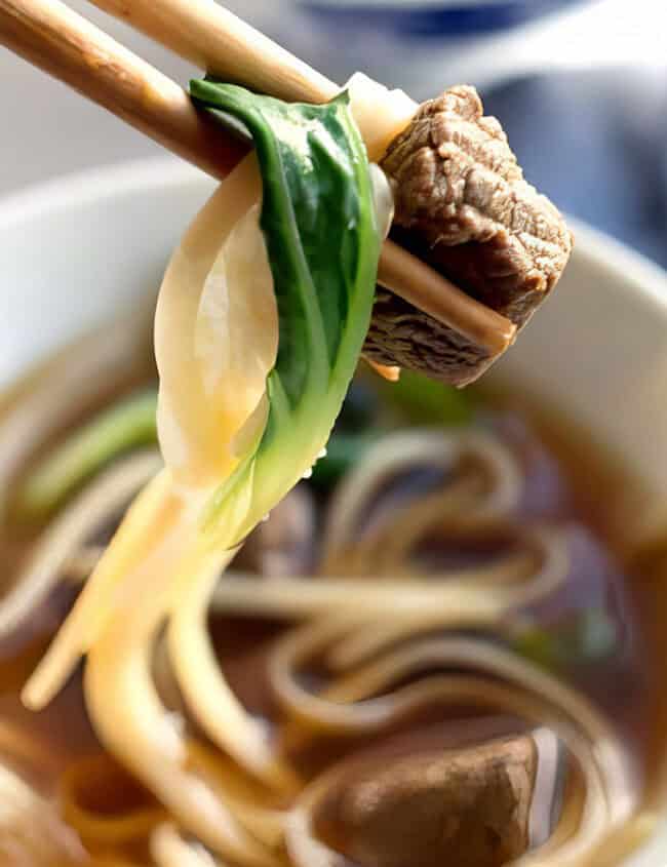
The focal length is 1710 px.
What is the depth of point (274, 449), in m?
0.214
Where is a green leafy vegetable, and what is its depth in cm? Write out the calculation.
Pixel: (305, 285)
Edge pixels: (239, 540), (317, 109)
Span in the image = √((317 − 239)² + (540 − 109)²) = 438 px
Actual span ≈ 5.2 cm
Distance from the camera = focal length × actual span / span in the image = 1710 × 5.2 / 438 = 20.3 cm
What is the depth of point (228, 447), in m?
0.227
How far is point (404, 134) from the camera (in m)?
0.213
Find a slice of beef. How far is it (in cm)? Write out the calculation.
Pixel: (463, 233)
Edge pixels: (453, 383), (473, 89)
Span in the image = √((473 − 453)² + (383 − 89)²) = 295 px
Actual span ≈ 3.6 cm
Distance from the camera = focal length × actual span / span in the image = 1710 × 3.6 / 295 = 20.9 cm
